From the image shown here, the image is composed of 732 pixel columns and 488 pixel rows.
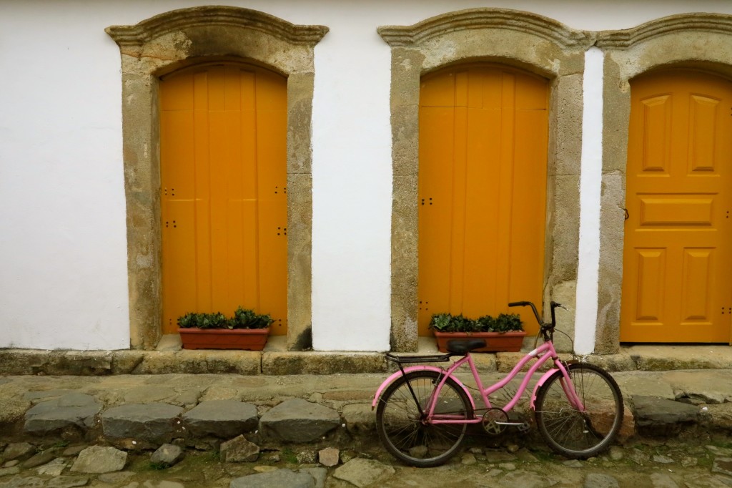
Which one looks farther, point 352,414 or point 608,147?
point 608,147

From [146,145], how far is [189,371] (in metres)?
1.84

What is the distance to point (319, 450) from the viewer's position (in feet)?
13.4

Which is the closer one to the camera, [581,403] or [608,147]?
[581,403]

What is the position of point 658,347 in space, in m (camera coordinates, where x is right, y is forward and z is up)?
(2.46, 5.30, -0.87)

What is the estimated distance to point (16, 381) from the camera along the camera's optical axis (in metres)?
4.91

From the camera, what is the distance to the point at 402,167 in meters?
5.03

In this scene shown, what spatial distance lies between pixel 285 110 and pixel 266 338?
1.90 m

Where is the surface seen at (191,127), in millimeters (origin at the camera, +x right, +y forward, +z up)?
(-1459, 5277, 980)

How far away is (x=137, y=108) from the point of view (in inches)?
197

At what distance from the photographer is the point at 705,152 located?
522 cm

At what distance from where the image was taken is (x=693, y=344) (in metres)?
5.39

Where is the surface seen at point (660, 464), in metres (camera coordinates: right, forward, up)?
(1.87, 3.99, -1.40)

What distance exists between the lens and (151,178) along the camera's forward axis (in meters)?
5.07

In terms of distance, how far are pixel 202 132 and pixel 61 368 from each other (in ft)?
7.31

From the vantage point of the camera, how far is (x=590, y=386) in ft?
13.4

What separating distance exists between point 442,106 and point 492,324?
1.84 metres

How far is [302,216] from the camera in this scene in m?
5.05

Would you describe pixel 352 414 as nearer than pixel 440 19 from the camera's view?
Yes

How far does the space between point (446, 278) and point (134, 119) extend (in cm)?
285

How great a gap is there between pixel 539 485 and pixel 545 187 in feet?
8.25
